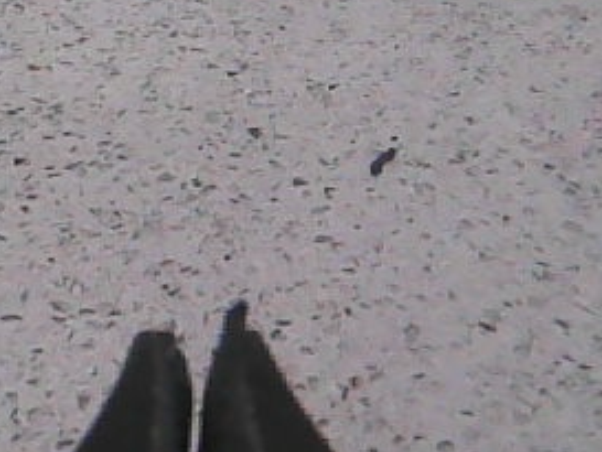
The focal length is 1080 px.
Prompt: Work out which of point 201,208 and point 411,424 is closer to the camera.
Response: point 411,424

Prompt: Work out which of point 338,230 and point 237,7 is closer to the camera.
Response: point 338,230

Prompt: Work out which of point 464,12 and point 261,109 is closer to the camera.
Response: point 261,109

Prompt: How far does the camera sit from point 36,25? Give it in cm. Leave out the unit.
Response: 25

